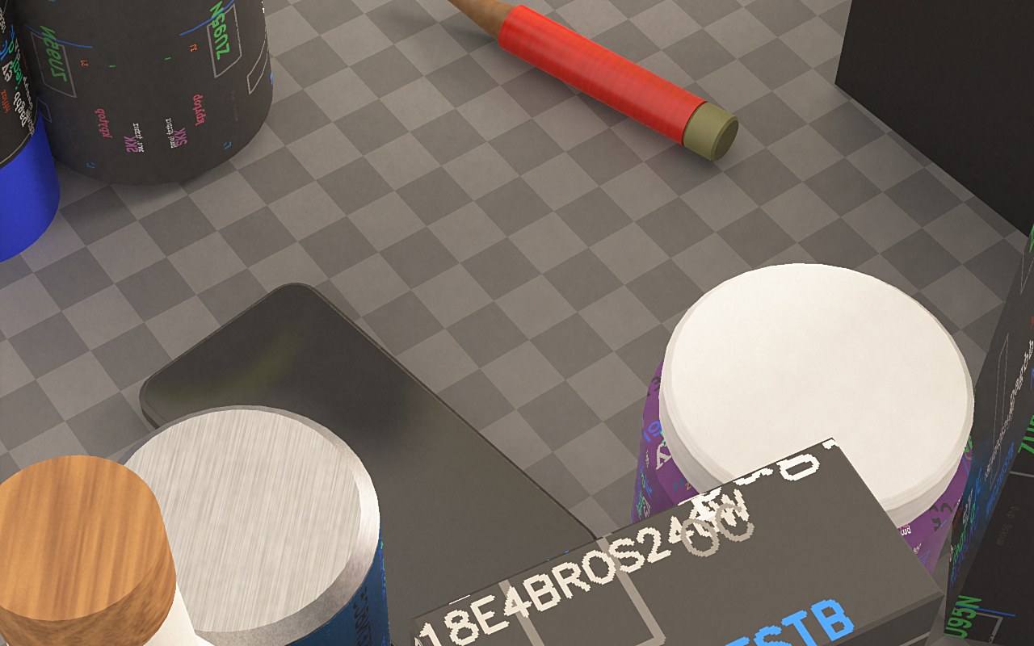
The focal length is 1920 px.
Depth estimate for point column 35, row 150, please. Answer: 613 mm
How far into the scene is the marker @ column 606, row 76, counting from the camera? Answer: 661 mm
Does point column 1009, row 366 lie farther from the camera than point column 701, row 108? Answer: no
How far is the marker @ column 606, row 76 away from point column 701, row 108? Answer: 36 mm
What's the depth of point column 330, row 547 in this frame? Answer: 425 mm
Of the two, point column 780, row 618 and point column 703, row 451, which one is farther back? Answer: point column 703, row 451
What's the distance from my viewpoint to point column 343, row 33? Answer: 694 mm
